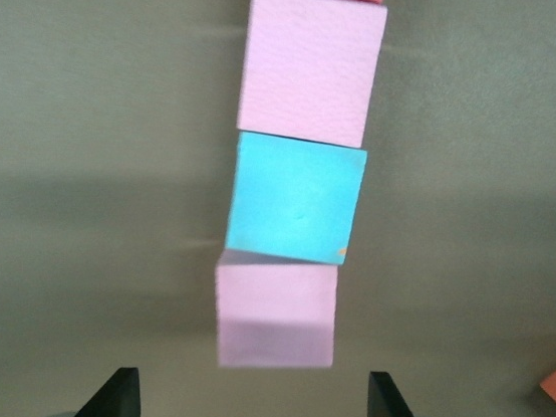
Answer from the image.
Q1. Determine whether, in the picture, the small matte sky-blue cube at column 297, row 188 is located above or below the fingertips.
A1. In the picture, the small matte sky-blue cube at column 297, row 188 is above the fingertips.

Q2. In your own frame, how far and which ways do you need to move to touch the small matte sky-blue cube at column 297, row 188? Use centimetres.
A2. 1.9 centimeters right, 8.6 centimeters up and 3.2 centimeters forward in the hand's frame.

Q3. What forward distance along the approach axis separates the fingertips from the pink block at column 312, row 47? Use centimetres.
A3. Approximately 1.8 centimeters.

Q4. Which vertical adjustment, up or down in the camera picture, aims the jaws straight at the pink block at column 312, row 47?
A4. That's a move up.

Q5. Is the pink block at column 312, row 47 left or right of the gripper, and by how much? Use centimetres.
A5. It comes to 2.5 centimeters right.

